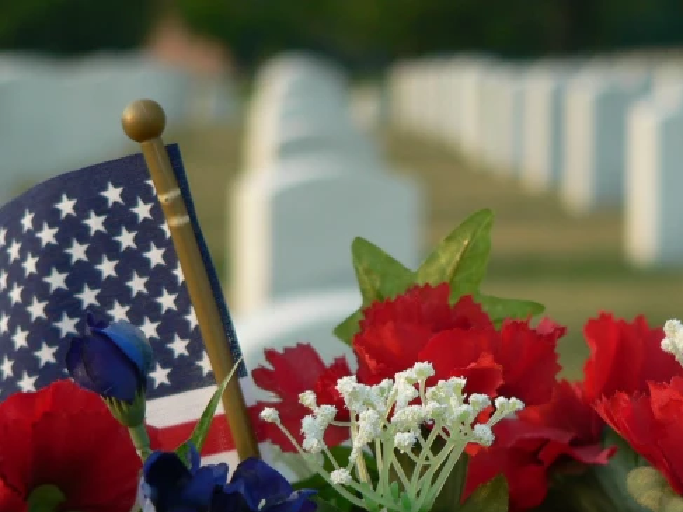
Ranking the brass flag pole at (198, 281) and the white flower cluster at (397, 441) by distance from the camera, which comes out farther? the brass flag pole
